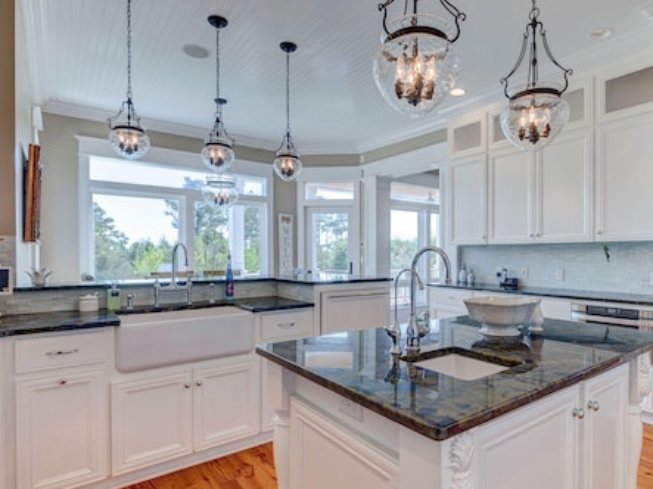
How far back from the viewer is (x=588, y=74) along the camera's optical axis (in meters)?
3.37

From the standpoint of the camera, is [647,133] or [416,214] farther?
[416,214]

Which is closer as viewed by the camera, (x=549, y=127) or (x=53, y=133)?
(x=549, y=127)

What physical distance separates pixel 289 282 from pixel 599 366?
2.50 meters

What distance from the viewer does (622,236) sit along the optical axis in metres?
3.06

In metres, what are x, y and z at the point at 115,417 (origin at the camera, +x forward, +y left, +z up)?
(2.46, 1.16, -0.98)

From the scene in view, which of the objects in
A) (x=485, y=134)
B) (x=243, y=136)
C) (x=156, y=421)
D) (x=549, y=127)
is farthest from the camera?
(x=243, y=136)

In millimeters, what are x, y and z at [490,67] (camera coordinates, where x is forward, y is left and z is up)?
(3750, -1524, 1636)

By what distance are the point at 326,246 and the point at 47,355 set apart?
483 cm

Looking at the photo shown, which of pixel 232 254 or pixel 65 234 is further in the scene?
pixel 232 254

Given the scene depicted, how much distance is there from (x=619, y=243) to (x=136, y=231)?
5.68 meters

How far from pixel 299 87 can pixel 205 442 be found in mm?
3476

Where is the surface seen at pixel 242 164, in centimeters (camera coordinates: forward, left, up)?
(654, 121, 119)

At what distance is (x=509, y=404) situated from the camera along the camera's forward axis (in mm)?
973

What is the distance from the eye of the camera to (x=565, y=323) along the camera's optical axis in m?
1.96

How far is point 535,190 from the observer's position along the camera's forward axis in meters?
3.75

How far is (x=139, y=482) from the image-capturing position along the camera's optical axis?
8.33ft

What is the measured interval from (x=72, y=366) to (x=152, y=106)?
3847mm

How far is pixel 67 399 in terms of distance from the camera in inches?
92.8

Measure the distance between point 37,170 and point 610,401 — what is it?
12.5ft

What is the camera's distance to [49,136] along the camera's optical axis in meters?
5.39

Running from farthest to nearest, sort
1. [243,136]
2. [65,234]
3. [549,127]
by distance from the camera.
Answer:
[243,136] → [65,234] → [549,127]

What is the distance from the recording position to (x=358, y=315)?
3501mm
